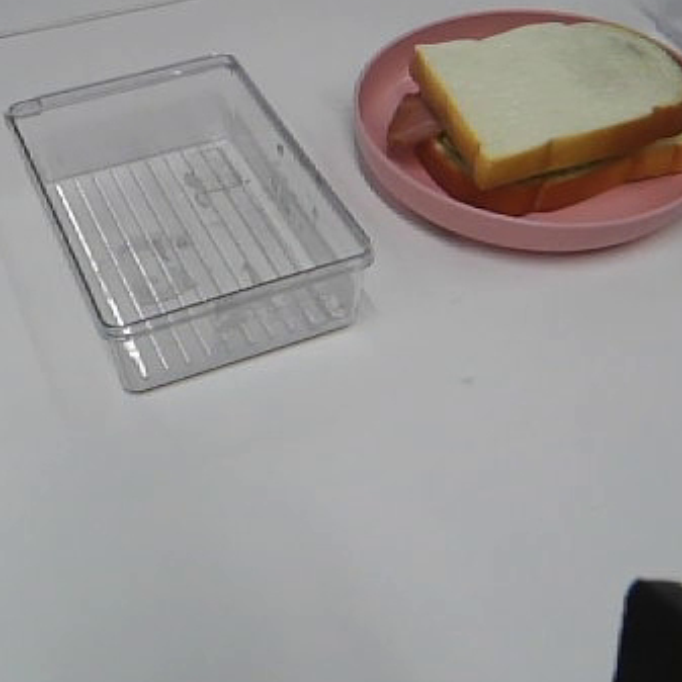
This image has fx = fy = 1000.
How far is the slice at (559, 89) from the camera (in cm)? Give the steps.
True size: about 14.1 cm
Opposite edges: (441, 120), (675, 61)
Size in pixels = sqrt((675 - 441)^2 + (120 - 61)^2) = 241 px
Depth = focal length * true size / size in pixels = 1000 * 14.1 / 241 = 58.5 cm
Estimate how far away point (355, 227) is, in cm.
47.6
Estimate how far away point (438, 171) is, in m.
0.563
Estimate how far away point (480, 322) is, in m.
0.504
